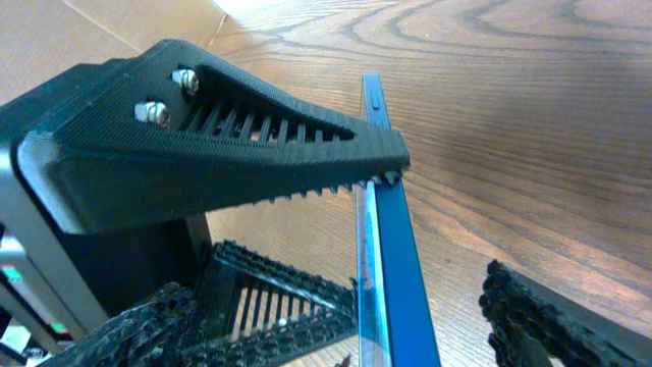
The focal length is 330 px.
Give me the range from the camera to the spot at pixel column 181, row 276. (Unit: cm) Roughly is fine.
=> Looks like 14 cm.
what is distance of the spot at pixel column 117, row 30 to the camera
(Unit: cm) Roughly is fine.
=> Approximately 74 cm.
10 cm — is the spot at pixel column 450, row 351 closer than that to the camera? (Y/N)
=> N
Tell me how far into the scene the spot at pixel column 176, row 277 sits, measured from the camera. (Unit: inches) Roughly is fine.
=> 5 in from the camera.
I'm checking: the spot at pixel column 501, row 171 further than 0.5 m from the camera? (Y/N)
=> N
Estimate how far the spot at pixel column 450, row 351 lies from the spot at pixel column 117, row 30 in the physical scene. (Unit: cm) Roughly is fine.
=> That's roughly 88 cm.
